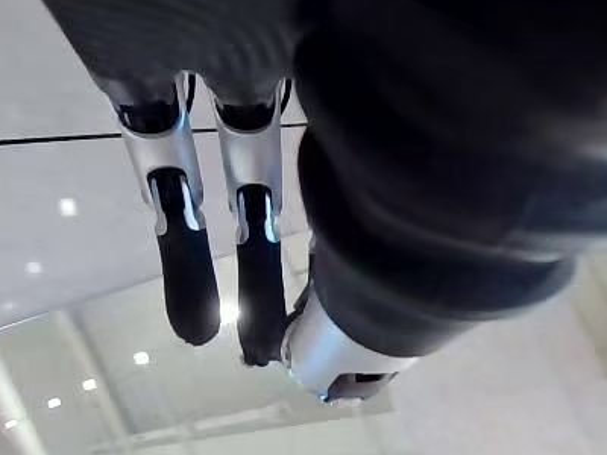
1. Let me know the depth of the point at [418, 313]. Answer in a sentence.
Looking through the camera, the point at [418, 313] is about 82 millimeters away.
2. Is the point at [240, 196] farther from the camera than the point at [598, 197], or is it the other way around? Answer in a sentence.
Checking the point at [240, 196] against the point at [598, 197], the farther from the camera turns out to be the point at [240, 196].
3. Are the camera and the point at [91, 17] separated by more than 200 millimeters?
no
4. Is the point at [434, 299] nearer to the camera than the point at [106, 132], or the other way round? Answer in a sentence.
In the depth comparison of the point at [106, 132] and the point at [434, 299], the closer one is the point at [434, 299].
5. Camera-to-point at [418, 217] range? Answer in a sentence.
From where the picture was taken, the point at [418, 217] is about 66 millimeters away.
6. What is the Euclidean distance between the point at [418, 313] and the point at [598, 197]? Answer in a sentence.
The distance of the point at [418, 313] from the point at [598, 197] is about 34 millimeters.
